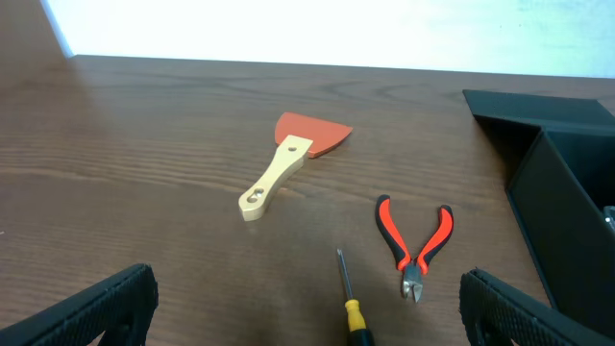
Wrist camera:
point (399, 87) distance from viewpoint (cm) = 51.9
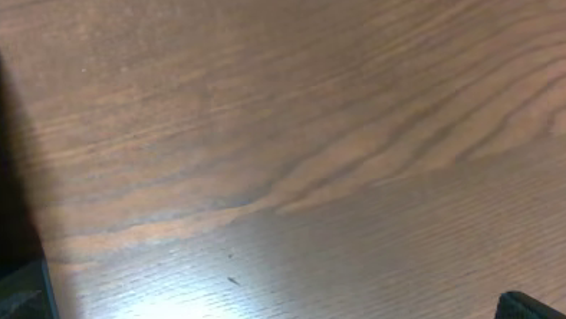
point (359, 150) distance from viewpoint (cm) = 35.9
